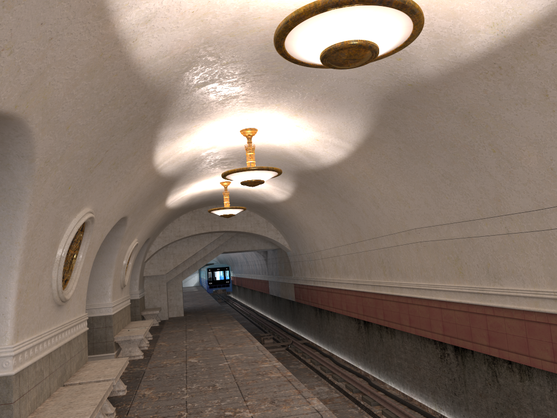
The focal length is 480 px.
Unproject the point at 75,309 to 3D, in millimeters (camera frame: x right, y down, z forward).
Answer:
(-2861, 1425, 6810)

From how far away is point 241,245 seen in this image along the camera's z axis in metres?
19.8

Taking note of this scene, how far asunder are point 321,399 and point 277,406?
4.51 m

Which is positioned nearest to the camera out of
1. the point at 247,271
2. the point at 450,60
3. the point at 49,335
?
the point at 450,60

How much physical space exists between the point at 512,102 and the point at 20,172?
178 inches

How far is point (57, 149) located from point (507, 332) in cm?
570

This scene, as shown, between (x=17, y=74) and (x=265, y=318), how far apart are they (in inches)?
890

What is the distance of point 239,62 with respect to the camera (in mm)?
5225

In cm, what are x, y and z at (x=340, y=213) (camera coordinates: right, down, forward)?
(142, 11, 1100)

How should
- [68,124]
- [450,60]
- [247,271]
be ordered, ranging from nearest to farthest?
1. [68,124]
2. [450,60]
3. [247,271]

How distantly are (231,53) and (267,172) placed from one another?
2956 millimetres

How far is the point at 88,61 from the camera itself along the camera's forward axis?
11.4 feet

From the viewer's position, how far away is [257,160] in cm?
1029

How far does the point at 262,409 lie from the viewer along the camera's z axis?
5.94 m

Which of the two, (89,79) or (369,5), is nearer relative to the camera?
(369,5)

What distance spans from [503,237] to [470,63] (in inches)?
96.9

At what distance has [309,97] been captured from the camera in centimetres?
653

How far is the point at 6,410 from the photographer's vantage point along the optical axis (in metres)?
4.22

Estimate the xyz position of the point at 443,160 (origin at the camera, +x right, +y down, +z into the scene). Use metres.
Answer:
(2.18, -0.65, 6.39)

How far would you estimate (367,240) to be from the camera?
34.1 feet

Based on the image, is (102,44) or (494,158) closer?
(102,44)

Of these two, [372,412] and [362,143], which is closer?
[362,143]

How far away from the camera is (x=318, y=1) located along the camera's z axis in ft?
9.31
